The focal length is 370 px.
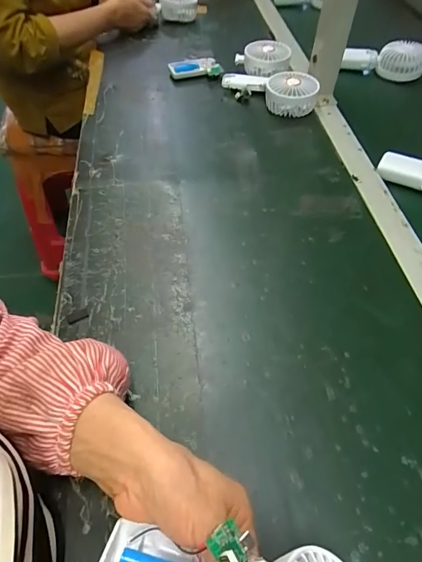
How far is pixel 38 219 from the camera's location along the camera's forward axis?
115.3 cm

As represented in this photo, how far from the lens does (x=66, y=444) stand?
0.25 m

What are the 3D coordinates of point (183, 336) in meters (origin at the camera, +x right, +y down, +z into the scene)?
(-0.029, 0.058, 0.384)

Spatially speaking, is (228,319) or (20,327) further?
(228,319)

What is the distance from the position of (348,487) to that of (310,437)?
46 millimetres

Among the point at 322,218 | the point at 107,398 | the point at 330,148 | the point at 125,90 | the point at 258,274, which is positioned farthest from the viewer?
the point at 125,90

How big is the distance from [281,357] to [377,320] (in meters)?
0.11

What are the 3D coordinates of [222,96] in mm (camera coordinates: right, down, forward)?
(22, -345, 693)

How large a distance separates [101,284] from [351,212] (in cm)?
33.5

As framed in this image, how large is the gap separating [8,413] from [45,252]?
3.516ft

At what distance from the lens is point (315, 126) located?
0.61 meters

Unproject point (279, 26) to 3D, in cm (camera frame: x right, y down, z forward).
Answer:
(20.8, -77.3, 113.0)

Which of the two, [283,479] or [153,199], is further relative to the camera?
[153,199]

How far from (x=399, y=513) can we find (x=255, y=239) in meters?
0.31

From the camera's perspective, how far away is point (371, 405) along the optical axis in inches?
13.46

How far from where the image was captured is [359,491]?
11.83 inches

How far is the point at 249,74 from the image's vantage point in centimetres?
71.0

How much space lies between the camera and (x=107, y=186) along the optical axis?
0.52 m

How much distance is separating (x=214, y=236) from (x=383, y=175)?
289 mm

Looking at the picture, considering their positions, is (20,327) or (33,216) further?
(33,216)

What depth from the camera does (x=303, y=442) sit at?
32.1 cm

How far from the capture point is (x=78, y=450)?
0.25 metres

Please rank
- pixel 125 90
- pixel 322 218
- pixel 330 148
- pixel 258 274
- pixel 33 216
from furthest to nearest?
pixel 33 216 > pixel 125 90 > pixel 330 148 > pixel 322 218 > pixel 258 274
